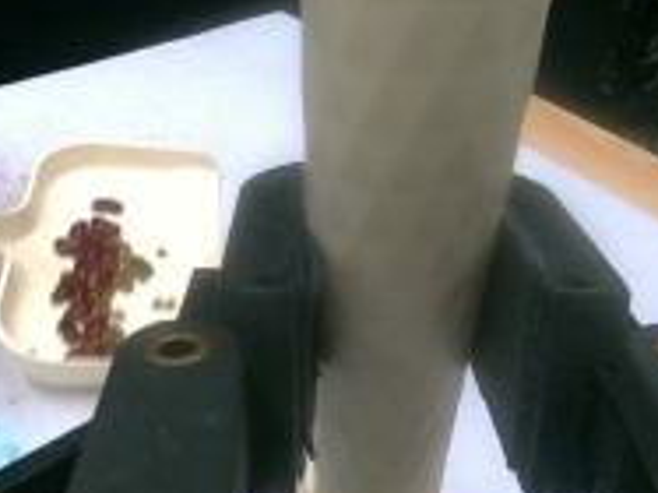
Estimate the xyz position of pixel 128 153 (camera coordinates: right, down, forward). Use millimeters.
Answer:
(-118, -55, 449)

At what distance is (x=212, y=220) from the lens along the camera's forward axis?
42.3cm

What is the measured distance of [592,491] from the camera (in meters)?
0.083

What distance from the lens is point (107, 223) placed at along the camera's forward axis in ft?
1.342

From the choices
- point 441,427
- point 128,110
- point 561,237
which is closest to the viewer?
point 561,237

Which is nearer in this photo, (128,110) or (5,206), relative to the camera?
(5,206)

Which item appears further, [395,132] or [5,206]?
[5,206]

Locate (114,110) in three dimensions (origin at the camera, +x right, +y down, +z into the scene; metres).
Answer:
(-0.149, -0.094, 0.526)

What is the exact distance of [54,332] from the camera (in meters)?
0.355

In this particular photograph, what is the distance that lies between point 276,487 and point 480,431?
26.4 cm

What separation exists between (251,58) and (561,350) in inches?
21.86

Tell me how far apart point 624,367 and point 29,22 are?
45.56 inches

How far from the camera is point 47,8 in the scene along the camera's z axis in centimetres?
108.9

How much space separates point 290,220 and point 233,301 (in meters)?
0.018

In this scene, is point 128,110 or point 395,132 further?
point 128,110

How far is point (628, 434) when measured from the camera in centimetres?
7.2

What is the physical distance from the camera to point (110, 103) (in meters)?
0.534

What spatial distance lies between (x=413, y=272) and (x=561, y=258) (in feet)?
0.052

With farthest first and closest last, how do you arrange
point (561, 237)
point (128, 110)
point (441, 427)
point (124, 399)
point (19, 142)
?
point (128, 110) → point (19, 142) → point (441, 427) → point (561, 237) → point (124, 399)

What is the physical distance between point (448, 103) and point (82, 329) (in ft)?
1.025

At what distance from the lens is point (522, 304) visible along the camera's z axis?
8.1 centimetres

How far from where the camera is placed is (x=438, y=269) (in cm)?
8.5

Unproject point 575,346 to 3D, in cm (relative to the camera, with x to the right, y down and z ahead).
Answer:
(2.5, 1.0, 7.7)
